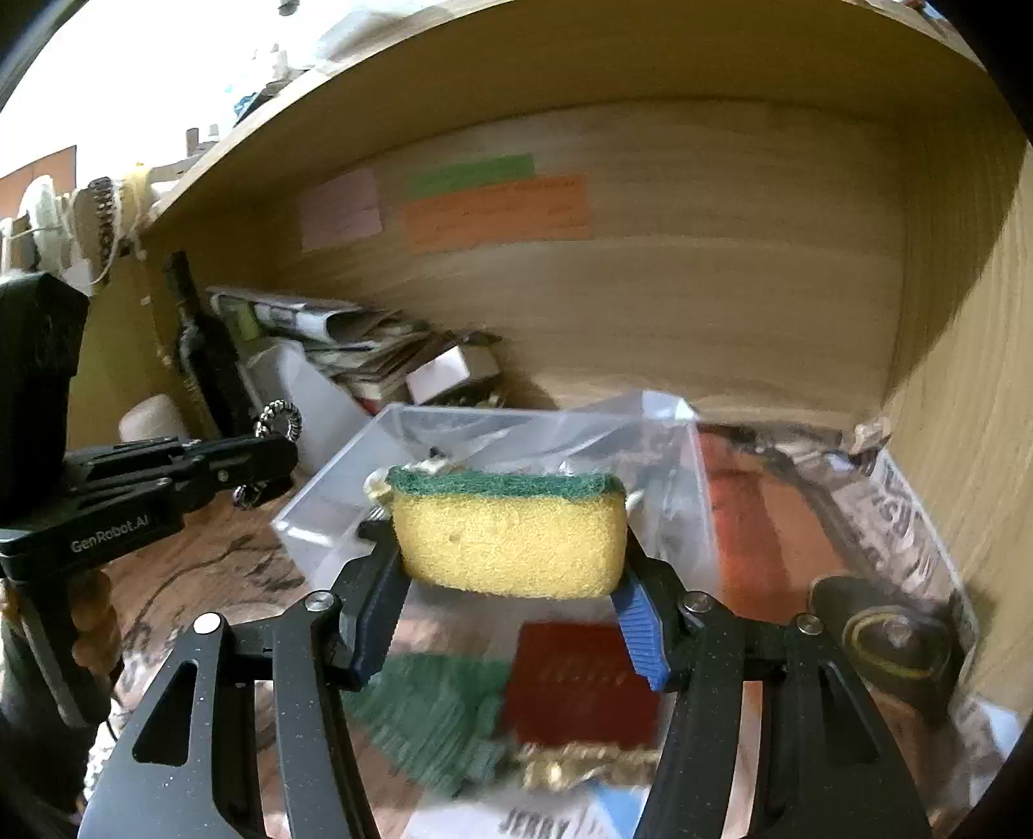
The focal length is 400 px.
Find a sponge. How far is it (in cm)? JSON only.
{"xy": [475, 531], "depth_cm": 8.7}
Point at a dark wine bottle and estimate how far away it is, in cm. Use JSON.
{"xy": [206, 353], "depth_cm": 31.2}
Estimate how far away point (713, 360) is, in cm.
34.6
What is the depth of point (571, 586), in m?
0.08
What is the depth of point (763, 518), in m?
0.27
